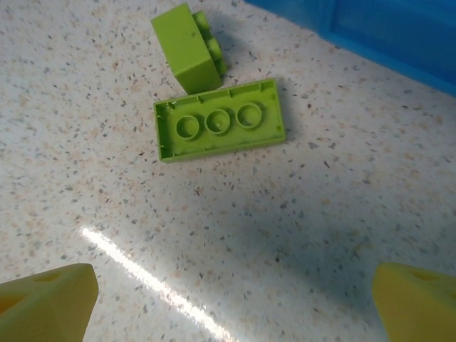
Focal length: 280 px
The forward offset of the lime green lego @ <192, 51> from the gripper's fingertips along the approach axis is 69 mm.
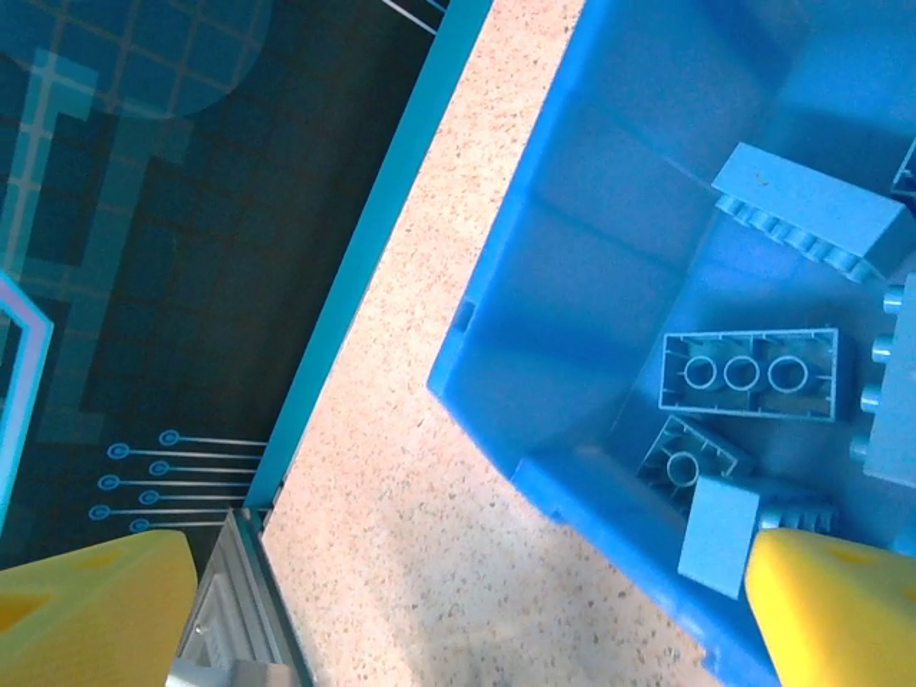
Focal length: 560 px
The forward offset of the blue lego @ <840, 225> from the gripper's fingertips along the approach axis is 118 mm.
